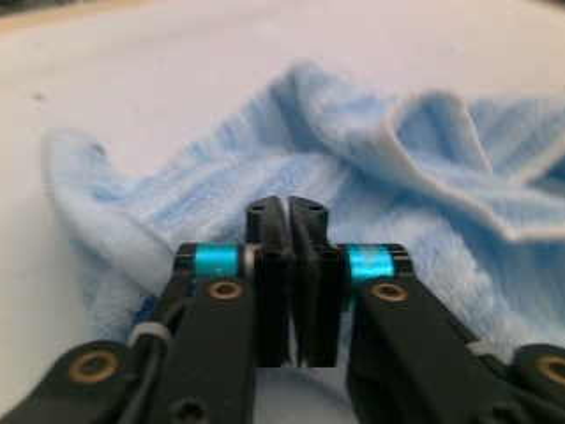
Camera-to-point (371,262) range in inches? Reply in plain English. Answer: Point (371,262) appears at a camera distance of 3.3 inches.
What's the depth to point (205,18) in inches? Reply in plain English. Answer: In camera coordinates, point (205,18) has a depth of 12.4 inches.
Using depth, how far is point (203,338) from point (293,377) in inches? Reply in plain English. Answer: The segment joining point (203,338) and point (293,377) has a length of 3.3 inches.
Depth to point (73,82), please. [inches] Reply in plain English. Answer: Seen from the camera, point (73,82) lies at a depth of 8.9 inches.
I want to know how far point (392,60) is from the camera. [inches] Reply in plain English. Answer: In this image, the depth of point (392,60) is roughly 12.3 inches.
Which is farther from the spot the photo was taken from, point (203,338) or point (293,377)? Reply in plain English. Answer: Measured from the camera, the farther of point (203,338) and point (293,377) is point (293,377).
